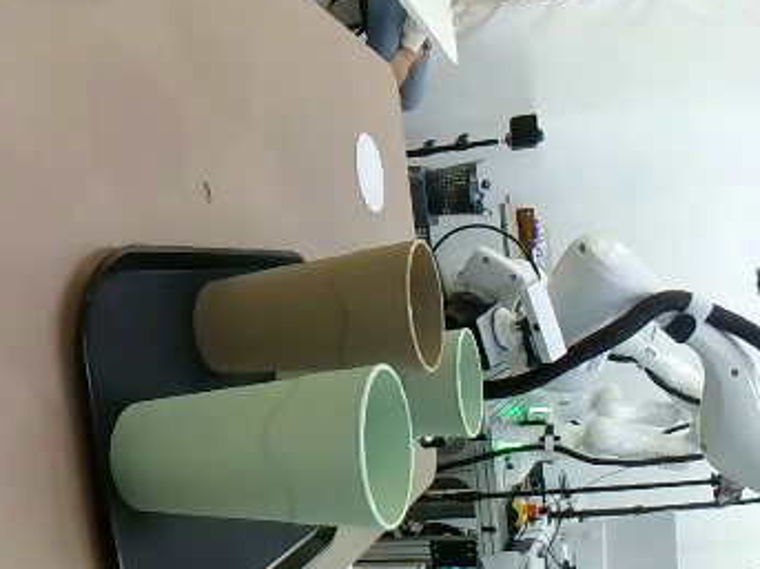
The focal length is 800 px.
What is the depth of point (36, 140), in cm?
38.9
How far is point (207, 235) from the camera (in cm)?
57.2
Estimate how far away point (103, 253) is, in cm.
44.6
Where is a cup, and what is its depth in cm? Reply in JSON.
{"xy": [313, 448], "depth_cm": 38.4}
